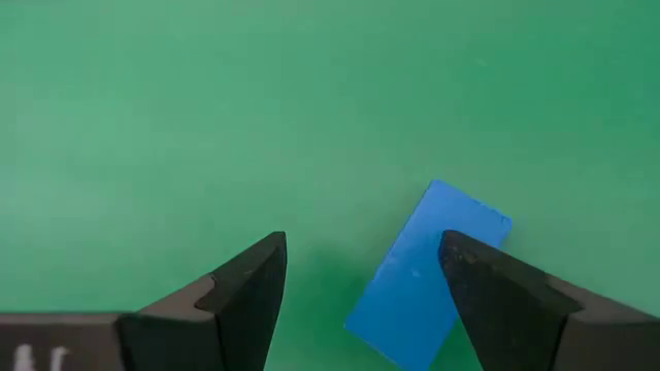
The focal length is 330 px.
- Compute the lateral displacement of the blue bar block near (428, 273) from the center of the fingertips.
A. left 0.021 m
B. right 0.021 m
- B
